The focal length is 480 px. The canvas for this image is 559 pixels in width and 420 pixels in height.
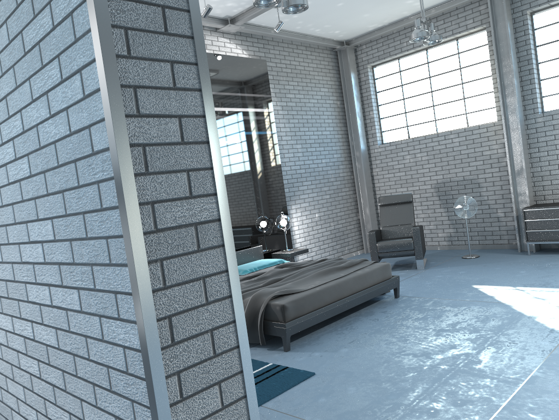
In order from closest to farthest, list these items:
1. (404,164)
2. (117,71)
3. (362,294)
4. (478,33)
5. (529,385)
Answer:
(117,71) → (529,385) → (362,294) → (478,33) → (404,164)

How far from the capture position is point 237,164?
7098 mm

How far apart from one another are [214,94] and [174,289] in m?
5.99

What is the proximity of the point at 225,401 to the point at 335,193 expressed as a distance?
7724 millimetres

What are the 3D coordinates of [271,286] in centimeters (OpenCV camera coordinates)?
(-9, 78, 491)

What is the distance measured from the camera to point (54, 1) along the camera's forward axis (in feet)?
4.22

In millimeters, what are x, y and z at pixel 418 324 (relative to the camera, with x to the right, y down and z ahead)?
(1305, 1074, 4548)

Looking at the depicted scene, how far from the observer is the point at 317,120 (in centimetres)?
870

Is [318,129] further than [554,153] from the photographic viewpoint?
Yes

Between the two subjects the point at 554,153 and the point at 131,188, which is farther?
the point at 554,153

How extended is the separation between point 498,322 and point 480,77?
492 cm

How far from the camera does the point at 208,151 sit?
133 cm

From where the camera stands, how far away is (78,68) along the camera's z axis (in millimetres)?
1234

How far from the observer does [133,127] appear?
3.87ft

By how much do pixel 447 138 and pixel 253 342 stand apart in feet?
17.4

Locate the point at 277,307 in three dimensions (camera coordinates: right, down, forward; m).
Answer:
(-0.02, 0.88, 4.38)

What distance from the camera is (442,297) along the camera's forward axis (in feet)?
17.7

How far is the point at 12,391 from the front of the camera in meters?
2.06

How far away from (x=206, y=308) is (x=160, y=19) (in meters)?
0.76

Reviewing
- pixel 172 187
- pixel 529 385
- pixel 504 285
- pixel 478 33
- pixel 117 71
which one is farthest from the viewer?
pixel 478 33

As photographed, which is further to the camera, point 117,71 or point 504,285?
point 504,285

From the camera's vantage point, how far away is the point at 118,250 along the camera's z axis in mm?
1209

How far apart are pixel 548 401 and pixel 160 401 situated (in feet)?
8.39
